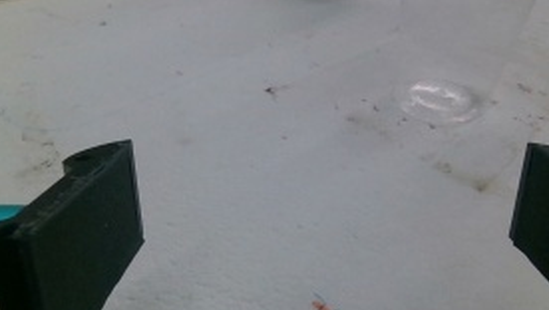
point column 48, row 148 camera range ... 0.200m.
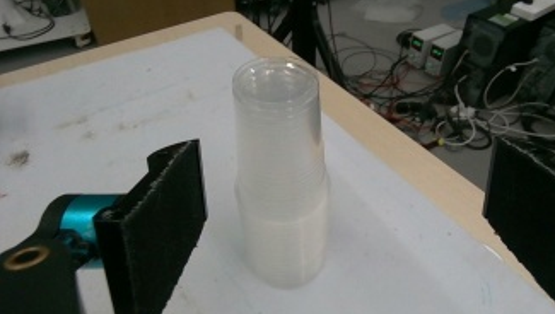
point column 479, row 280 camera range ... 0.303m.
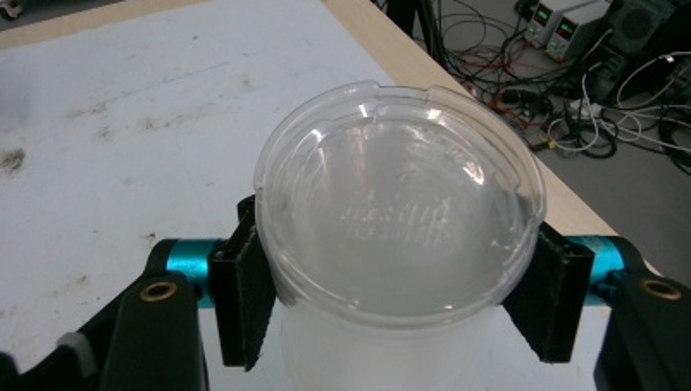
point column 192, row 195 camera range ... 0.290m.
